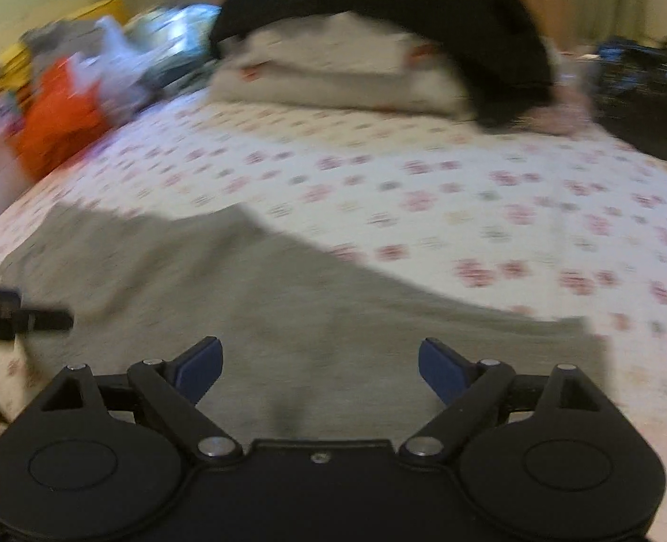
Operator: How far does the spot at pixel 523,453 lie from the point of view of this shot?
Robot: It's about 0.051 m away.
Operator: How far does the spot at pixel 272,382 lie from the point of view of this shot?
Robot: It's about 0.215 m away.
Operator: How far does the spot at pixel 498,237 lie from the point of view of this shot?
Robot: It's about 0.306 m away.
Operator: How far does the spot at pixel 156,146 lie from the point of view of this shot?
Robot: It's about 0.556 m away.
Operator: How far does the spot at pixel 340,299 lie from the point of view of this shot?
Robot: It's about 0.260 m away.
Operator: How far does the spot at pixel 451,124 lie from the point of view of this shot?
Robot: It's about 0.485 m away.
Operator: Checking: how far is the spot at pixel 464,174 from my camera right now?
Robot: Looks like 0.387 m.
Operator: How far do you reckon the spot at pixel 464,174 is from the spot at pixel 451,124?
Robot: Roughly 0.149 m.
